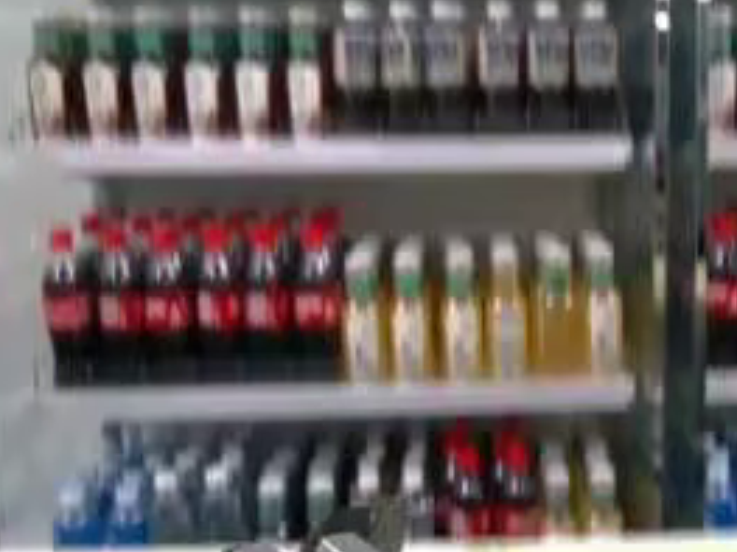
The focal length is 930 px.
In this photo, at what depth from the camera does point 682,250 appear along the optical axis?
1.118m

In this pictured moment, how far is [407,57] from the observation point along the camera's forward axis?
1.150 metres

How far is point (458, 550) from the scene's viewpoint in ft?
1.713

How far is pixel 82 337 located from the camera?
3.871 ft

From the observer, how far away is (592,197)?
1.341m

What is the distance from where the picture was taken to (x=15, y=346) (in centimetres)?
143.2

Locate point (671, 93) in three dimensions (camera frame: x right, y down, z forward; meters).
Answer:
(0.379, -0.229, 1.118)

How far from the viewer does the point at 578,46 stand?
114.7cm

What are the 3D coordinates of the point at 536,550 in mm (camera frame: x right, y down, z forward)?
(95, 154, 510)

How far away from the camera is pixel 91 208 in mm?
1411

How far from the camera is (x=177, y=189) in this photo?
137.4 centimetres
